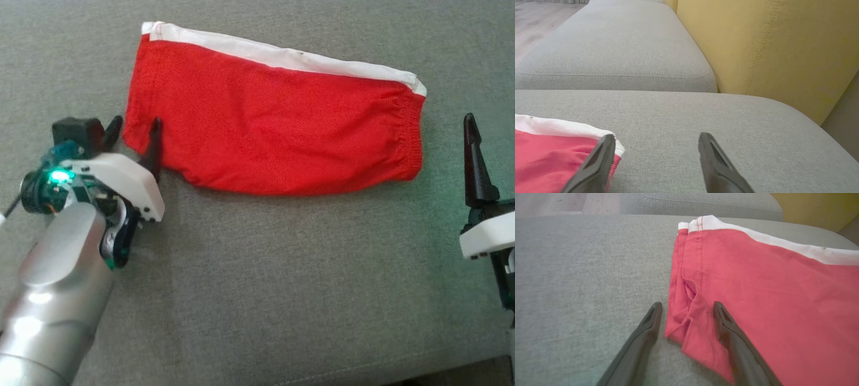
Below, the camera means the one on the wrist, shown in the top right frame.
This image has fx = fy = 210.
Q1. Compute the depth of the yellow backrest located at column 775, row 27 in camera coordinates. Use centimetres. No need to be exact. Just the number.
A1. 49

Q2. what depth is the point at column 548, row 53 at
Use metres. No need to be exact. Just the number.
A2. 0.52

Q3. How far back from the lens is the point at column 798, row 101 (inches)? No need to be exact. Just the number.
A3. 23

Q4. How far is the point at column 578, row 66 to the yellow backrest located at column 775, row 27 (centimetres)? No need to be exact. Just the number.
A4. 46

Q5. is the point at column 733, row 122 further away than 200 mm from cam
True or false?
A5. True.

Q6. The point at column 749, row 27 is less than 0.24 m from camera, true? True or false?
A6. False.

